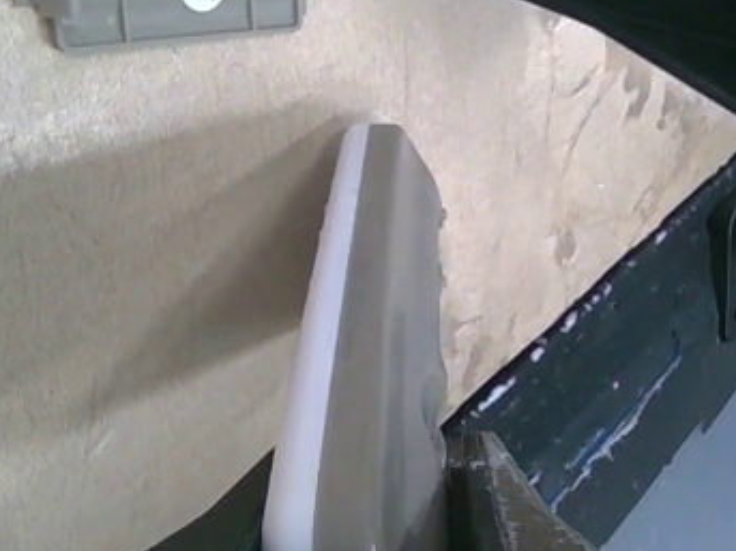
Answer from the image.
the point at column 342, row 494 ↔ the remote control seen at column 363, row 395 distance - 18mm
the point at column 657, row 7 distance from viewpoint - 160mm
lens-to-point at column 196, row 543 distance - 100mm
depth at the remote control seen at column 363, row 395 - 121mm
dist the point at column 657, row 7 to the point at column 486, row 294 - 128mm
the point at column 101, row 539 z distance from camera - 189mm
